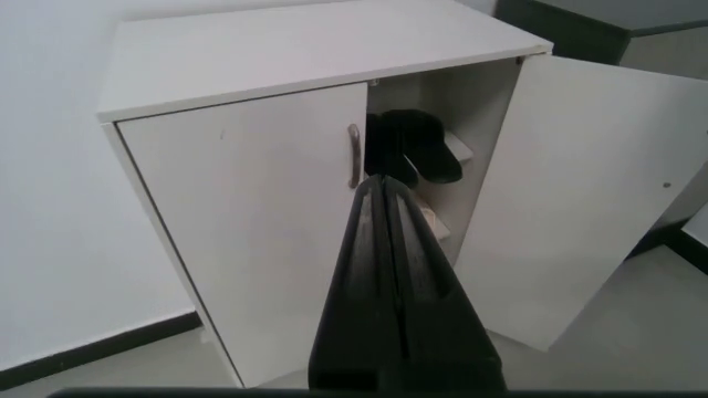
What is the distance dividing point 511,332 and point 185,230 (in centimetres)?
76.1

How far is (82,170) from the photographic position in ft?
2.065

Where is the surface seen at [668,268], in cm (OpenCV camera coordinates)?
(111.9, 23.0, 128.7)

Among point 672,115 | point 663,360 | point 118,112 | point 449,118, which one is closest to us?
point 118,112

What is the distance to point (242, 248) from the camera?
47.6 centimetres

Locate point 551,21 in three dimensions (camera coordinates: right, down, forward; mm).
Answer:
(346, -318, 633)

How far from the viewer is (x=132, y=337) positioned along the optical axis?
3.051 feet

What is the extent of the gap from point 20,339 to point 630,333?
5.351 ft

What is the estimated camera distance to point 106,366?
921mm

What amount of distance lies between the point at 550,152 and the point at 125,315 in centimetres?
98.5

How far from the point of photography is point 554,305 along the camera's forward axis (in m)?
0.747

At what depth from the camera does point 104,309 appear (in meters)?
0.850

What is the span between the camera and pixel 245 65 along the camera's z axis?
1.246ft

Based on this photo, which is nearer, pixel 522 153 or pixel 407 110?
pixel 522 153

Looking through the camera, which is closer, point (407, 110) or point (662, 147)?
point (662, 147)

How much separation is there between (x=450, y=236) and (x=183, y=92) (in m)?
0.610

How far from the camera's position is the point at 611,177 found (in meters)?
0.537

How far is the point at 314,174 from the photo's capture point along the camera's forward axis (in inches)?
17.58

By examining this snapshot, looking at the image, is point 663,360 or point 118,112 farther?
point 663,360

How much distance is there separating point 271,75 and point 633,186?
1.749 feet

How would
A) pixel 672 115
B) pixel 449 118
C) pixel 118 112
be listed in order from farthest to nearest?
pixel 449 118, pixel 672 115, pixel 118 112

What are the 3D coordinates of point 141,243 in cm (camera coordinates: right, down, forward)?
(-45.1, 8.6, 77.0)

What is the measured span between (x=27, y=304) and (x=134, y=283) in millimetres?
200
